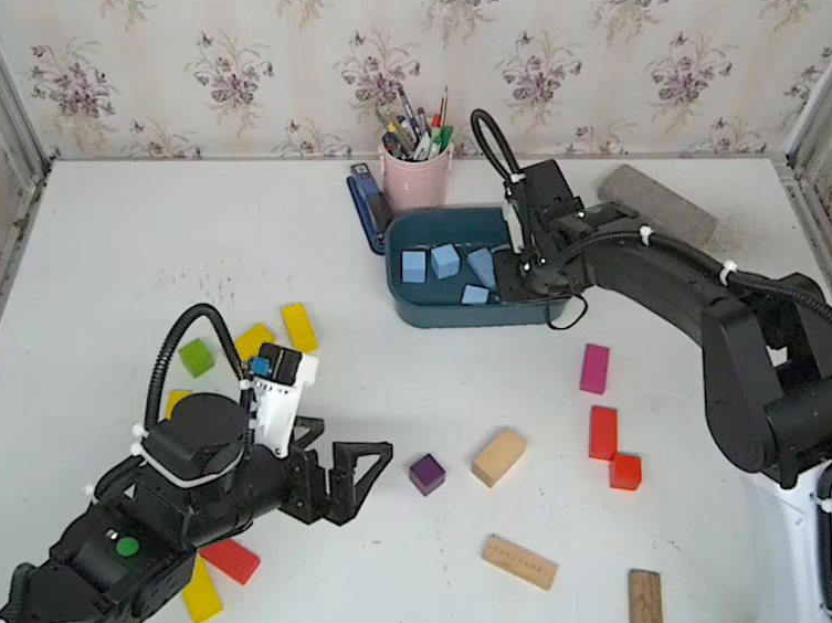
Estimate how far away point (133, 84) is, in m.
1.15
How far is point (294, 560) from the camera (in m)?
0.86
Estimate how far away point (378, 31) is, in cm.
111.0
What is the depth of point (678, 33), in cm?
112.8
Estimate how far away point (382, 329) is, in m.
1.03
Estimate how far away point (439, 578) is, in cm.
84.3
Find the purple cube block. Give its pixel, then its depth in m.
(425, 473), 0.890 m
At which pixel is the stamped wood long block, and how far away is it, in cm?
(502, 553), 84.4 cm
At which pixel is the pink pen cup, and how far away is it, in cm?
(407, 186), 113.2 cm
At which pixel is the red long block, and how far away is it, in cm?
(602, 419), 95.4 cm
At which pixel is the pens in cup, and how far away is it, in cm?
(413, 138), 112.5 cm
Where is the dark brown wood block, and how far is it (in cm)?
(644, 587), 82.6 cm
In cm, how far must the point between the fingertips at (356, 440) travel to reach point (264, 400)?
12.3
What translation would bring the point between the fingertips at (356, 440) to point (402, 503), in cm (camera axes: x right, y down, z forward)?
4.5, 10.4, 13.3
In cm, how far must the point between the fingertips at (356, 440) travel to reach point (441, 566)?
18.9
